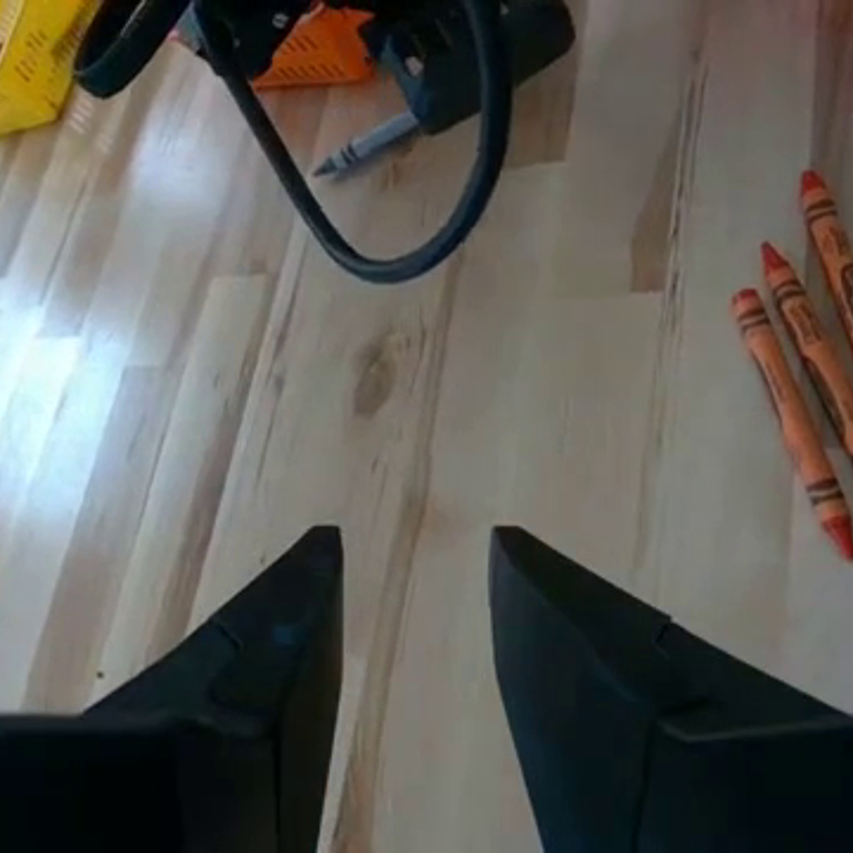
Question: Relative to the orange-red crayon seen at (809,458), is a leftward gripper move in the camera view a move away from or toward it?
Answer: away from

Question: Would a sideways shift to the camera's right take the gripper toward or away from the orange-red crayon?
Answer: toward

